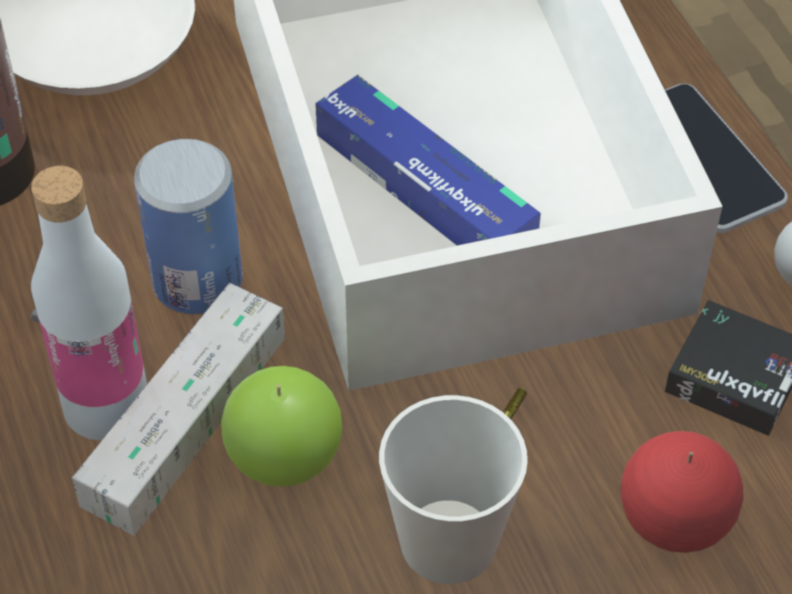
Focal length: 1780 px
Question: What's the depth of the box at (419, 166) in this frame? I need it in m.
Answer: I'd estimate 1.31 metres.

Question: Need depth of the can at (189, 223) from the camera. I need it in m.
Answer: The camera is 1.20 metres from the can at (189, 223).

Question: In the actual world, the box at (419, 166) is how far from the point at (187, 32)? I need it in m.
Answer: Around 0.23 metres, point to point.

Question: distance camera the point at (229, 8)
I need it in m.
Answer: 1.48 metres, roughly.

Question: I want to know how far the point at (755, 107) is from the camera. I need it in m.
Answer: Roughly 2.46 metres from the viewpoint.

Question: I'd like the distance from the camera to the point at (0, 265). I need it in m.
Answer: Approximately 1.31 metres.

